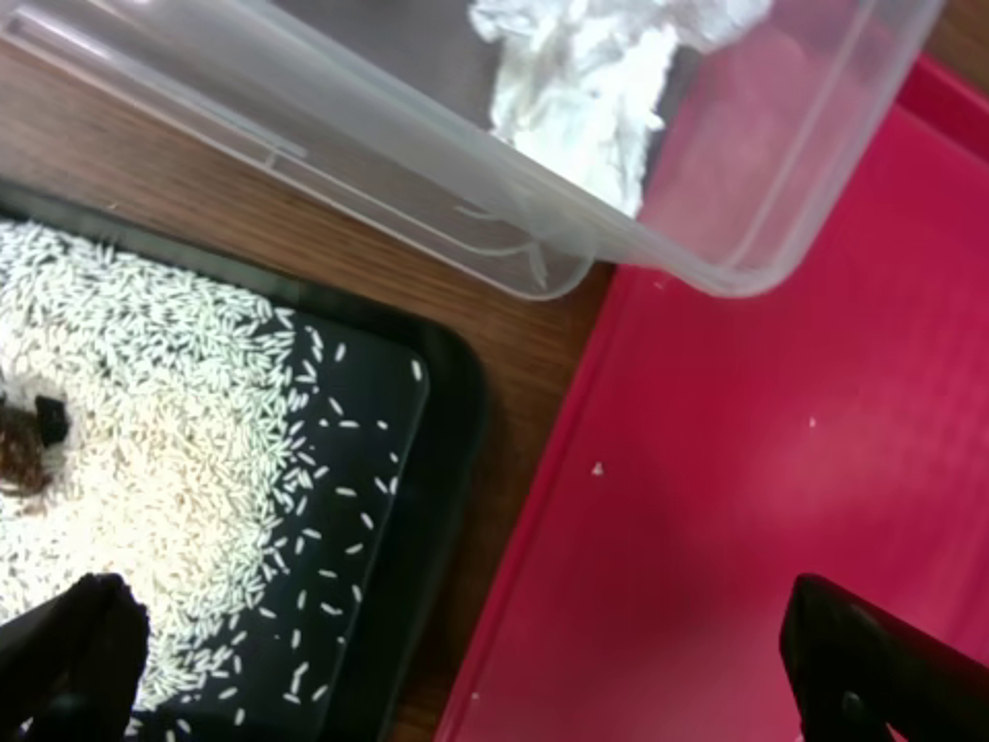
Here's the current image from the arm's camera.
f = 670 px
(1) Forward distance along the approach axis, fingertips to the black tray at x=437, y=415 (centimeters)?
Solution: 14.0 cm
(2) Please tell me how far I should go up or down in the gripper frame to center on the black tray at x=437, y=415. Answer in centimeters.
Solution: down: 4.8 cm
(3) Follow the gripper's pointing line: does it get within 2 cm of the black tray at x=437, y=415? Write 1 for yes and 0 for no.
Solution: 0
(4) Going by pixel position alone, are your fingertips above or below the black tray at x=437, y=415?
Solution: below
